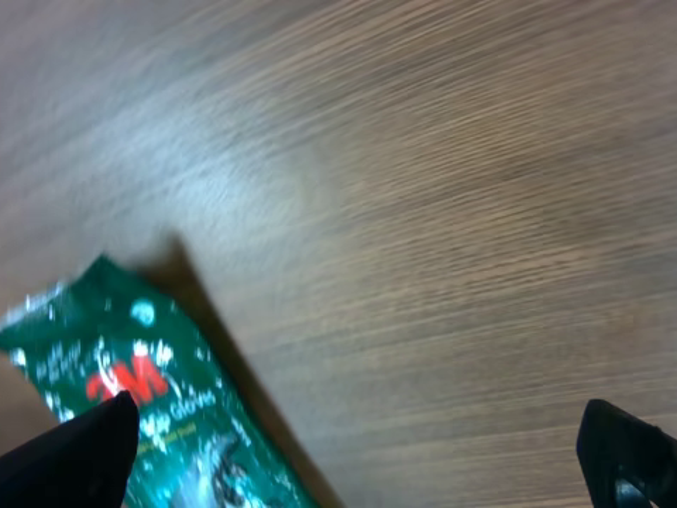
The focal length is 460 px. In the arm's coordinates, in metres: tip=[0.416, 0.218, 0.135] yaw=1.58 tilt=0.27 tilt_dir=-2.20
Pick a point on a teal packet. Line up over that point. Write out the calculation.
Teal packet: pixel (98, 339)
Spot straight below the gripper: (421, 247)
Error right in the image ≈ -0.194 m
Error up in the image ≈ -0.066 m
Image right, in the arm's axes = (cos(yaw), sin(yaw)) = (cos(1.58), sin(1.58)) = (-0.009, 1.000)
Image up, in the arm's axes = (-sin(yaw), cos(yaw)) = (-1.000, -0.009)
Move = error right × image right + error up × image up = -0.194 × (-0.009, 1.000) + (-0.066) × (-1.000, -0.009) = (0.068, -0.193) m
Goal = tip + move = (0.416, 0.218) + (0.068, -0.193) = (0.484, 0.025) m
Length of the move = √(0.068² + (-0.193)²) = 0.205 m
Lined up before the move (within 0.02 m)? 0.205 ≥ 0.02, so no
